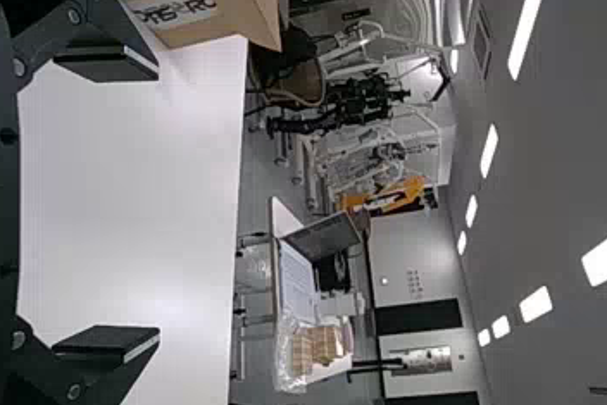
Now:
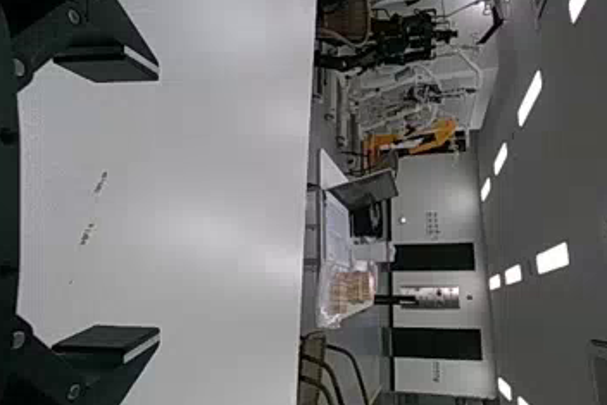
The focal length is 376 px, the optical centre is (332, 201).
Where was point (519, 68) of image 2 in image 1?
[474, 123]
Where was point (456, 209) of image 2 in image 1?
[435, 265]
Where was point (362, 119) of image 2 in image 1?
[332, 182]
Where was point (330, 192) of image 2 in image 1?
[285, 240]
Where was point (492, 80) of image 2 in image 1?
[451, 137]
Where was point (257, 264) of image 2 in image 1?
[151, 292]
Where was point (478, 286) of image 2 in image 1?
[468, 344]
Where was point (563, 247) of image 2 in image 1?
[543, 292]
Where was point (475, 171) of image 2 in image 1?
[448, 226]
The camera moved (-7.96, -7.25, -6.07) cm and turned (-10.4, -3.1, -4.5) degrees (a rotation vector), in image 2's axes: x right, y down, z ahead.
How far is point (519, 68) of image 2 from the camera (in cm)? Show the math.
Match in image 1: (474, 123)
Lens distortion: small
With the camera's turn undone = (474, 123) rotated by (10.4, 3.1, 4.5) degrees = (515, 59)
Disparity in y = 59 - 68 = -9 px, too small to triangulate
Estimated depth ≈ 505.9 cm
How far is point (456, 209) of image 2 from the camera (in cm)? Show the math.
Match in image 1: (435, 265)
Lens distortion: small
With the camera's turn undone = (435, 265) rotated by (10.4, 3.1, 4.5) degrees = (453, 205)
Disparity in y = 205 - 209 = -4 px, too small to triangulate
Estimated depth ≈ 657.6 cm
